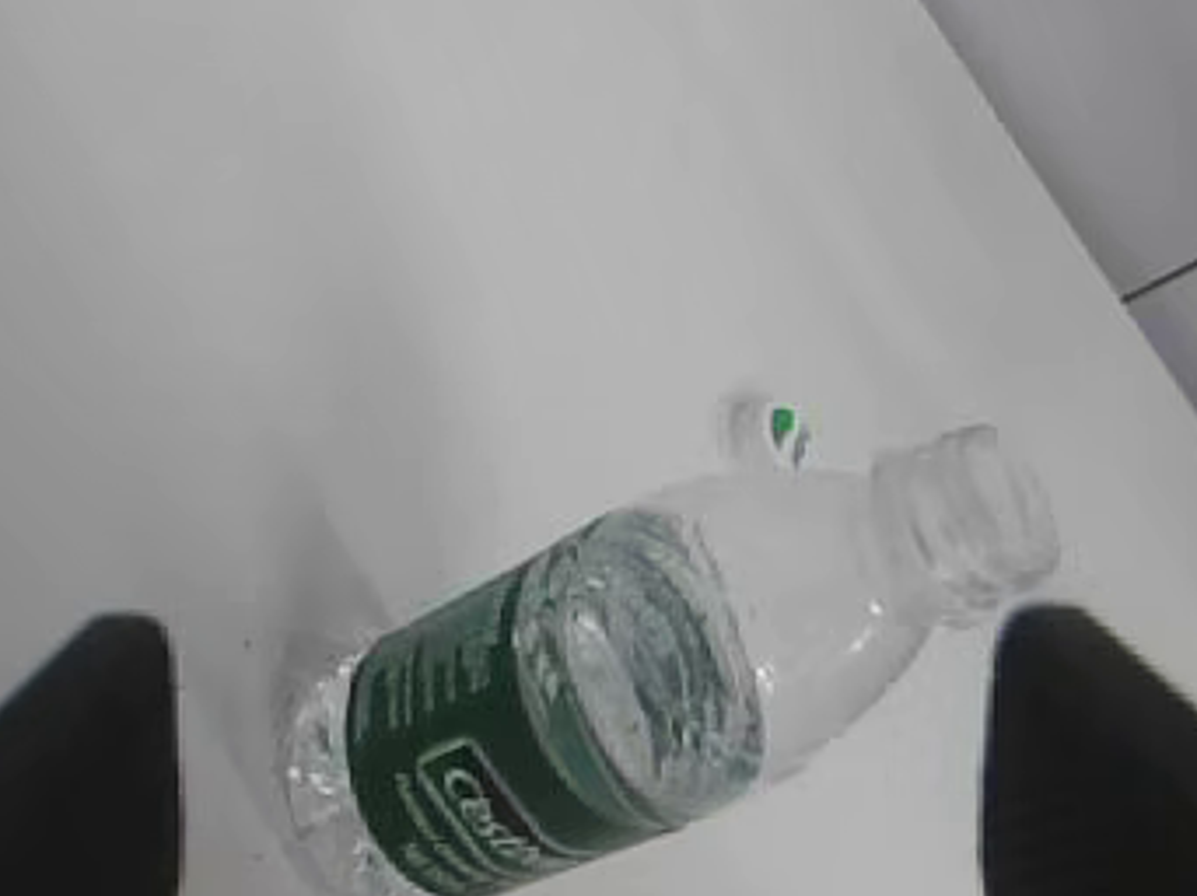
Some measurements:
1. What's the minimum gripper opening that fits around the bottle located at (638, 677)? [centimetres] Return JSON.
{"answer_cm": 5.8}
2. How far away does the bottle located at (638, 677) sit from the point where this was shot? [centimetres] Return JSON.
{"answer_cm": 32.5}
